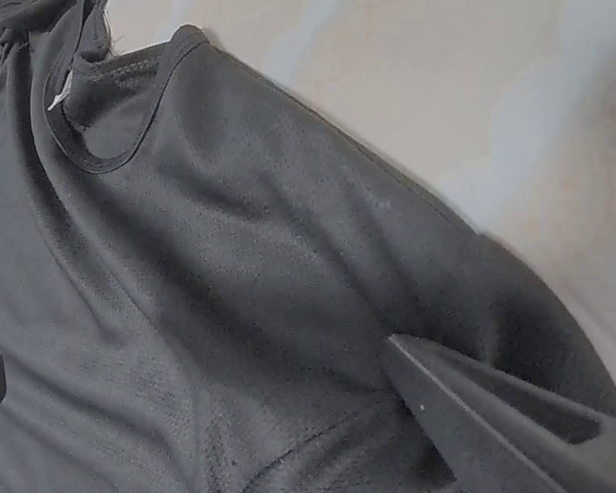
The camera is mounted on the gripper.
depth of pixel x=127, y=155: 6.5 inches
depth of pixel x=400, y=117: 4.3 inches
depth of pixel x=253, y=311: 4.9 inches
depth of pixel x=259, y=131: 4.9 inches
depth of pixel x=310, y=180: 4.5 inches
